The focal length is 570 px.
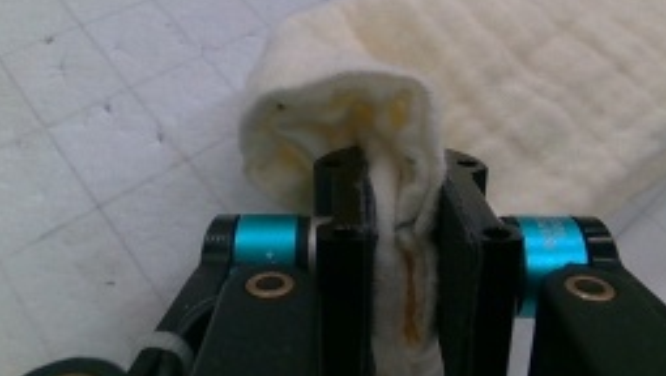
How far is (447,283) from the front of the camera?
0.08m

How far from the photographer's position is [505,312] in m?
0.07

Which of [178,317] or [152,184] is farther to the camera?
[152,184]

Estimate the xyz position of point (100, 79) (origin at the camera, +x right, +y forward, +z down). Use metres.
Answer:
(-0.054, 0.132, -0.025)

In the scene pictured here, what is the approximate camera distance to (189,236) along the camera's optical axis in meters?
0.12

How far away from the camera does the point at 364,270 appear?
75mm

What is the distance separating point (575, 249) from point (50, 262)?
0.304 ft

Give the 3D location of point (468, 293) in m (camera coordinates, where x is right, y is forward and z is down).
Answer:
(0.018, 0.075, 0.014)

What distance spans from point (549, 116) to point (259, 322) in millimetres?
67

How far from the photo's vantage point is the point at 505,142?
102mm

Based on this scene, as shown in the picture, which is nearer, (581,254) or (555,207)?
(581,254)

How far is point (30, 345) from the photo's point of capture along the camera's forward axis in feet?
0.33

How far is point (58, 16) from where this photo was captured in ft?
0.46

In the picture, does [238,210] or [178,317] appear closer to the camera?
[178,317]

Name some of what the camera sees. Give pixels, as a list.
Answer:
- cloth [625,40]

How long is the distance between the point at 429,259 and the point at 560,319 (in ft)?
0.09

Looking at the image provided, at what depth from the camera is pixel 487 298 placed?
0.07m
